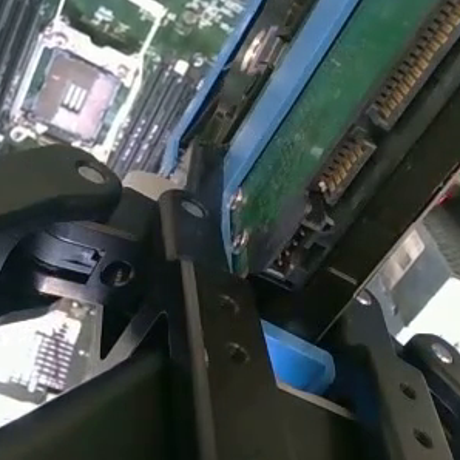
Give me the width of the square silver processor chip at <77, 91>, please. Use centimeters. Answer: 4.8 centimeters
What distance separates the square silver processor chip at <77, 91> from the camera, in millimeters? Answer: 444 millimeters
